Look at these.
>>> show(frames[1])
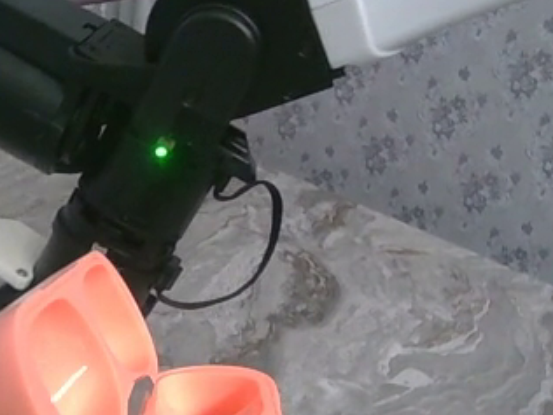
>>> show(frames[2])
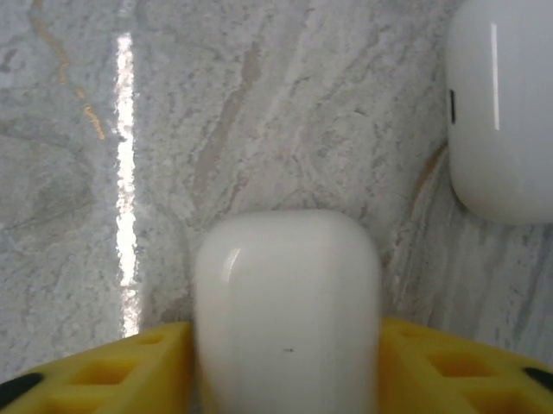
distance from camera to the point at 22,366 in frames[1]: 5.7 centimeters
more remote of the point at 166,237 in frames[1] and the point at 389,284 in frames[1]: The point at 389,284 in frames[1]
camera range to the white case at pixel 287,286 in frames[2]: 7.6 centimeters
